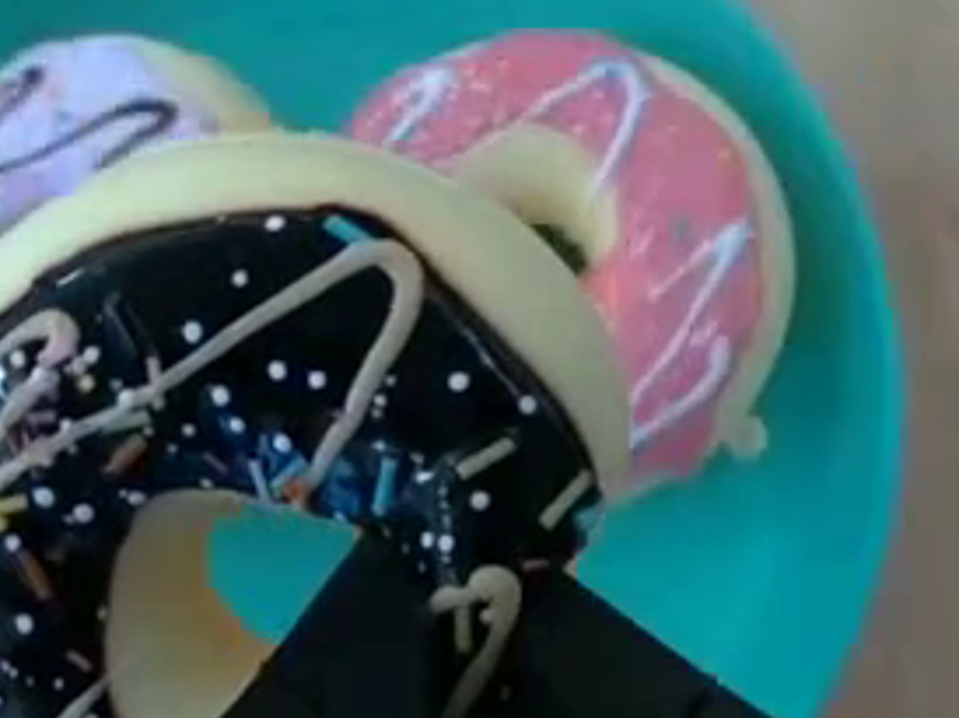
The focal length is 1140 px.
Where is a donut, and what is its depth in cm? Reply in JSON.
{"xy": [568, 120], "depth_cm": 20.2}
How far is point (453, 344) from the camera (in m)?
0.10
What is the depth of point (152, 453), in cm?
10.0
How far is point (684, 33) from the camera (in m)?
0.21
